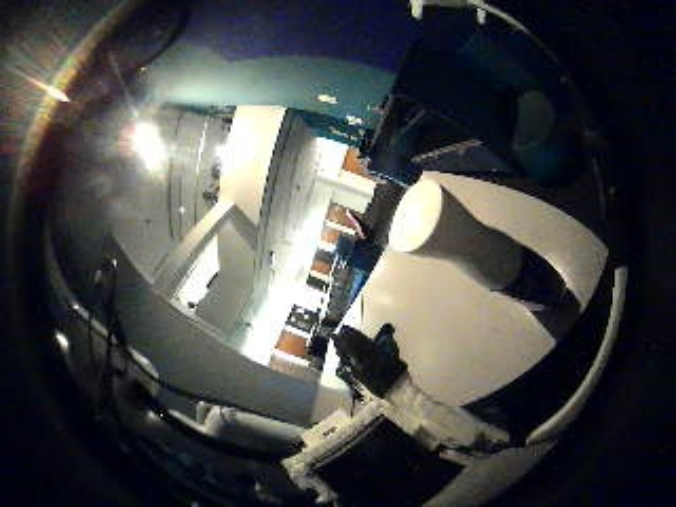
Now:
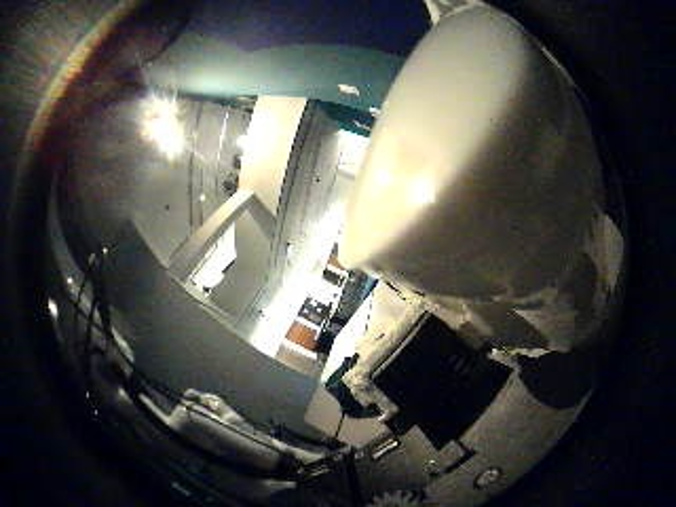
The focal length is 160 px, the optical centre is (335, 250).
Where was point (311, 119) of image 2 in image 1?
[290, 127]
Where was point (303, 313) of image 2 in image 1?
[290, 322]
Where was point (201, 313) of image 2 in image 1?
[190, 329]
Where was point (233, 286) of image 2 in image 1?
[219, 299]
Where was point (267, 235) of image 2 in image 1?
[250, 245]
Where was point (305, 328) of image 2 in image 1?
[294, 336]
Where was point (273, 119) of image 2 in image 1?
[253, 128]
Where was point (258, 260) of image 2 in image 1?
[242, 272]
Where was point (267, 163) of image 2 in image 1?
[247, 172]
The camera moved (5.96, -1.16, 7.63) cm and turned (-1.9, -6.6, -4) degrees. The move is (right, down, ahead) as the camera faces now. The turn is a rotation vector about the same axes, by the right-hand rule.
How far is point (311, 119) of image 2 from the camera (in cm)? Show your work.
In image 1: (290, 127)
Lens distortion: too large to triangulate
Depth by eye ≈ 305.6 cm
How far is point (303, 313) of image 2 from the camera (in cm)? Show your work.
In image 1: (290, 322)
Lens distortion: small
With the camera's turn undone = (290, 322) rotated by (1.9, 6.6, 4) degrees = (305, 311)
Parallax in x = 305 − 303 = 2 px, too small to triangulate
Depth by eye ≈ 659.5 cm
